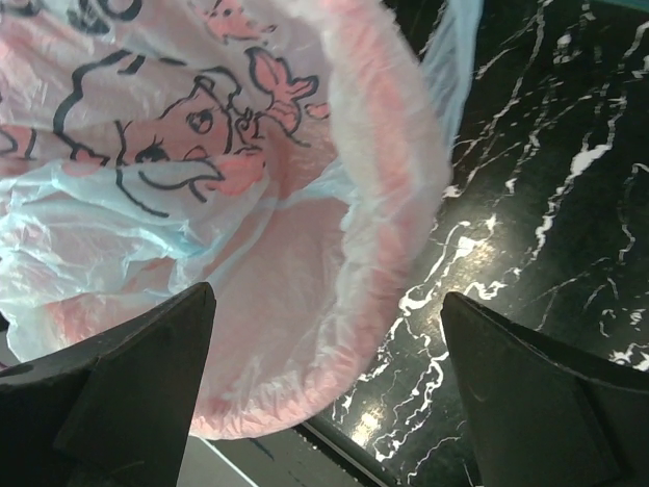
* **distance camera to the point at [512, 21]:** 11.6 inches
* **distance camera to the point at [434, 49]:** 12.6 inches
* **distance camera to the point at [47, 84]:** 8.8 inches
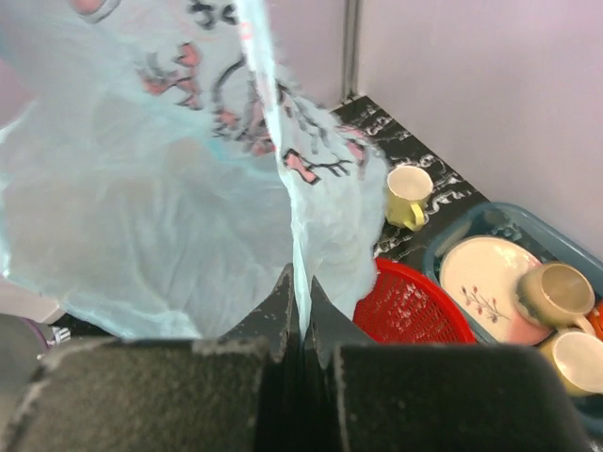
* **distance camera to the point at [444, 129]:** 31.6 inches
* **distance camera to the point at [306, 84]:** 36.4 inches
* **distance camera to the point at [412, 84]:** 32.1 inches
